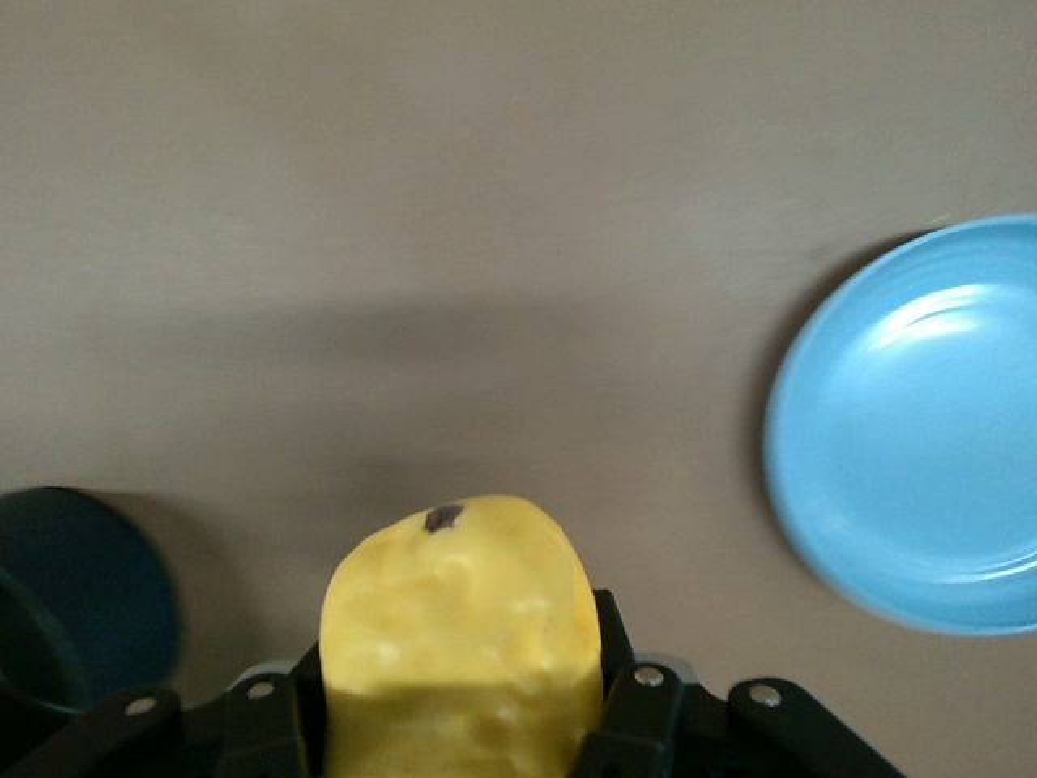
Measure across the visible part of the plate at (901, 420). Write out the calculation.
Real size ~ 18.4 cm
Opposite edges: (900, 247), (900, 621)
Apparent size = 621 - 247 = 374 px
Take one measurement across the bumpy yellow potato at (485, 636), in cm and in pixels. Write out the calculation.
Real size ~ 5.2 cm
Opposite edges: (320, 636), (598, 636)
Apparent size = 598 - 320 = 278 px
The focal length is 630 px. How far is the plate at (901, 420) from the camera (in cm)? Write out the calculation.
Depth = focal length * real size / apparent size = 630 * 18.4 / 374 = 31.0 cm
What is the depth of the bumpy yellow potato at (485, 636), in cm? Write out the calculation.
Depth = focal length * real size / apparent size = 630 * 5.2 / 278 = 11.8 cm
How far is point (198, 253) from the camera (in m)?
0.342
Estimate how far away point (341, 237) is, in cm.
33.1
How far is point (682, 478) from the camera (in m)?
0.330
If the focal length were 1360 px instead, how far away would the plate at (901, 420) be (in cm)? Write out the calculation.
Depth = focal length * real size / apparent size = 1360 * 18.4 / 374 = 66.9 cm
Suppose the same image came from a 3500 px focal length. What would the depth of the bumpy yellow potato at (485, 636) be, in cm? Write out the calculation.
Depth = focal length * real size / apparent size = 3500 * 5.2 / 278 = 65.5 cm
